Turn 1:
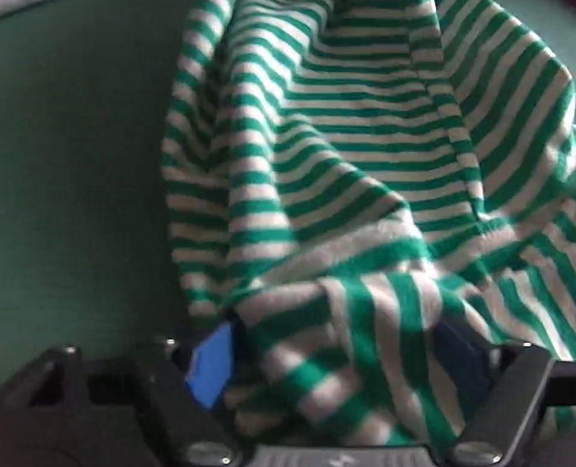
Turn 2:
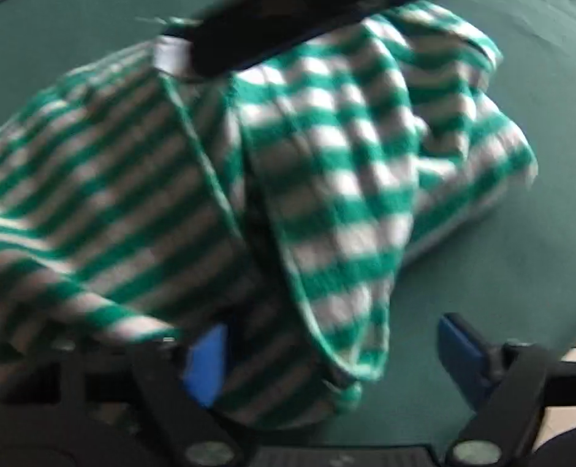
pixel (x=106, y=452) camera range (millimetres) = 61
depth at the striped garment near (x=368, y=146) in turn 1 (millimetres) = 226
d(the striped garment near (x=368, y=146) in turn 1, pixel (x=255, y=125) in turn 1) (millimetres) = 65
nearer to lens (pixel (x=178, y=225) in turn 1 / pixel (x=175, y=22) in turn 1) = pixel (x=178, y=225) in turn 1
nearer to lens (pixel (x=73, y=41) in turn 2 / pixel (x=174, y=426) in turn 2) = pixel (x=174, y=426) in turn 2
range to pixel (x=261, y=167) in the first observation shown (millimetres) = 186
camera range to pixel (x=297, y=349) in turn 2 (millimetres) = 148
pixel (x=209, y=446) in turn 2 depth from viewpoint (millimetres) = 65
